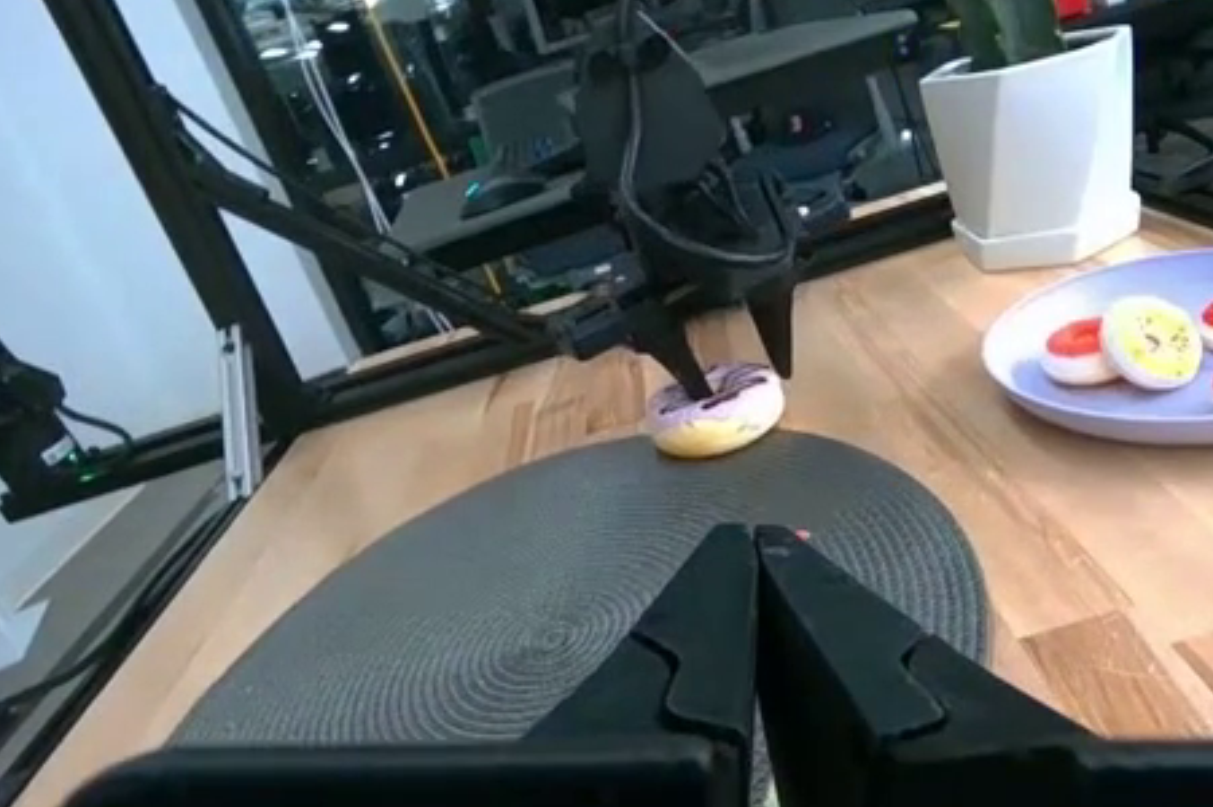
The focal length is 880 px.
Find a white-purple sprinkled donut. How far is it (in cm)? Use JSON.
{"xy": [719, 423], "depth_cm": 49.1}
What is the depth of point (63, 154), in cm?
275.6
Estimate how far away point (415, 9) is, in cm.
331.6
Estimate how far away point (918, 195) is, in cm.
80.0
